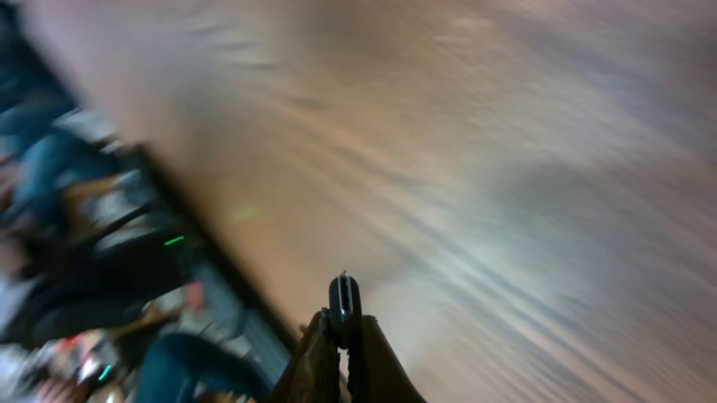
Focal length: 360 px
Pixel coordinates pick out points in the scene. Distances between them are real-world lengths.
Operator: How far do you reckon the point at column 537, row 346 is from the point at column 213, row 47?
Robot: about 30.1 cm
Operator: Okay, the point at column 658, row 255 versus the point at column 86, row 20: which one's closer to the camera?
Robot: the point at column 658, row 255
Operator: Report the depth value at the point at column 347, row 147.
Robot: about 22.3 cm
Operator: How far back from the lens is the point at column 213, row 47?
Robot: about 28.8 cm
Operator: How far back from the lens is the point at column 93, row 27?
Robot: about 45.2 cm
